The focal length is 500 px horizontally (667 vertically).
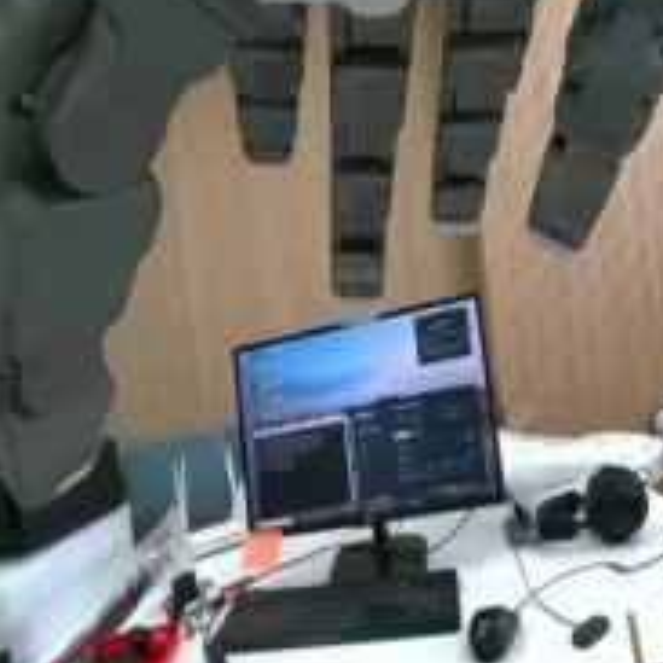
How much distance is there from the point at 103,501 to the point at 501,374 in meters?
1.83

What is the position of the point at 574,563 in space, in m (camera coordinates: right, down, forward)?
(0.437, 0.315, 0.866)

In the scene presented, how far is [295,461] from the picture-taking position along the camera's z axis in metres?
1.05

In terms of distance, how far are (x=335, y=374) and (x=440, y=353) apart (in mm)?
220

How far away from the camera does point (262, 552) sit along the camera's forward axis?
1.01 meters

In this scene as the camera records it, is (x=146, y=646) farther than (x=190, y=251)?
No

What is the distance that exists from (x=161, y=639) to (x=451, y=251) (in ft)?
7.01

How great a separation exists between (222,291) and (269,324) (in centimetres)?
29.6

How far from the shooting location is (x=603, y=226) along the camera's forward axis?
240.6cm

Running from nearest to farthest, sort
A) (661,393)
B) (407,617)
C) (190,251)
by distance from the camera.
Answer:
(407,617) → (661,393) → (190,251)

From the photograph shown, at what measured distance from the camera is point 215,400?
2.74 metres

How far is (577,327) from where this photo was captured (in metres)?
2.39

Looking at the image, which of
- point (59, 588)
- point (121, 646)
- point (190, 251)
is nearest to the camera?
point (121, 646)

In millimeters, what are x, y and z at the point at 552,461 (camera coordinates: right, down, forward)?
(464, 206, 1019)

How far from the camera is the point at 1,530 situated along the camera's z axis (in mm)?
996

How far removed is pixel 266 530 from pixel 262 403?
20.2cm

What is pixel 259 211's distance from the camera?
8.987ft

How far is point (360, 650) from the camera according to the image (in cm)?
77.2

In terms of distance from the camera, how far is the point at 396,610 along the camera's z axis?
826 mm

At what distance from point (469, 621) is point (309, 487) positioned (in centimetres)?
38.4

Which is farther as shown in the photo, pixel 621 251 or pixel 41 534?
pixel 621 251

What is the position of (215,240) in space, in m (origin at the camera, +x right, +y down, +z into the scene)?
(-0.635, -0.374, 2.762)

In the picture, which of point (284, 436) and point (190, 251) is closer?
point (284, 436)
